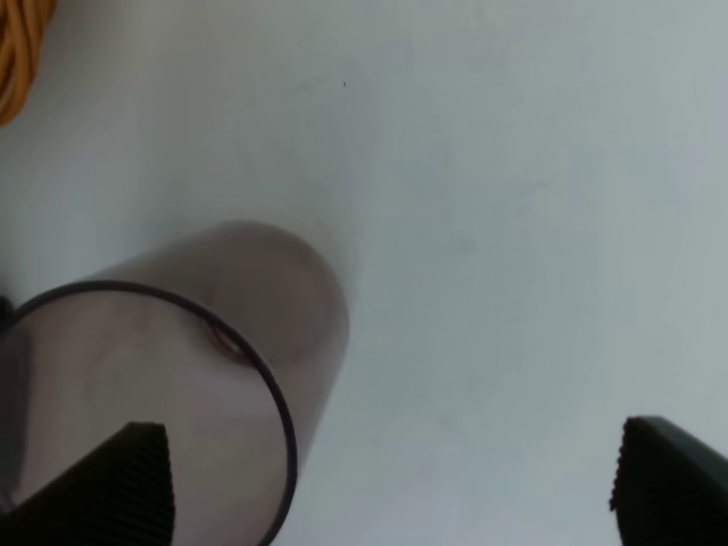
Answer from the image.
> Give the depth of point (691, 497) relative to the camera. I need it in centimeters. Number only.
9.2
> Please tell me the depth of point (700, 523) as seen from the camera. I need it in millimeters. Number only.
90
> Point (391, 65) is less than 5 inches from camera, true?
No.
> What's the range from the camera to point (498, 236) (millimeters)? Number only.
213
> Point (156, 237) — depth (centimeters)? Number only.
23.4
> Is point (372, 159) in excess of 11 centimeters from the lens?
Yes.
